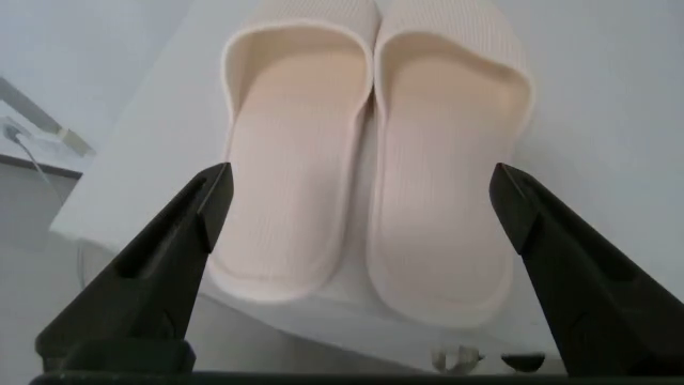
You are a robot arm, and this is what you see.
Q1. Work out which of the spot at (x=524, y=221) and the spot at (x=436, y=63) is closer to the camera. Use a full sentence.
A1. In the depth comparison of the spot at (x=524, y=221) and the spot at (x=436, y=63), the closer one is the spot at (x=524, y=221).

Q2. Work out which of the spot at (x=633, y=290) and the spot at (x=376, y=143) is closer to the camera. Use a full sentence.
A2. In the depth comparison of the spot at (x=633, y=290) and the spot at (x=376, y=143), the closer one is the spot at (x=633, y=290).

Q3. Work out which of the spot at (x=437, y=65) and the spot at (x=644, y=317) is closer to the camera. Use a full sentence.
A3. In the depth comparison of the spot at (x=437, y=65) and the spot at (x=644, y=317), the closer one is the spot at (x=644, y=317).

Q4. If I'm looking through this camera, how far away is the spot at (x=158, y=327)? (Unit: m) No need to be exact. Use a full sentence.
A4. The spot at (x=158, y=327) appears at a camera distance of 0.07 meters.

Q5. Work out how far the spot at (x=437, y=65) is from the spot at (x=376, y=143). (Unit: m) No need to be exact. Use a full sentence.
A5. From the spot at (x=437, y=65) to the spot at (x=376, y=143) it is 0.09 meters.

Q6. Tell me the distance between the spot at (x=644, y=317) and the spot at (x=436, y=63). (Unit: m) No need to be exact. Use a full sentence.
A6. The spot at (x=644, y=317) and the spot at (x=436, y=63) are 0.23 meters apart.

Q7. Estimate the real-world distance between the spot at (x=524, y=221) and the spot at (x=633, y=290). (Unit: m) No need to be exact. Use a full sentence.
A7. The straight-line distance between the spot at (x=524, y=221) and the spot at (x=633, y=290) is 0.03 meters.

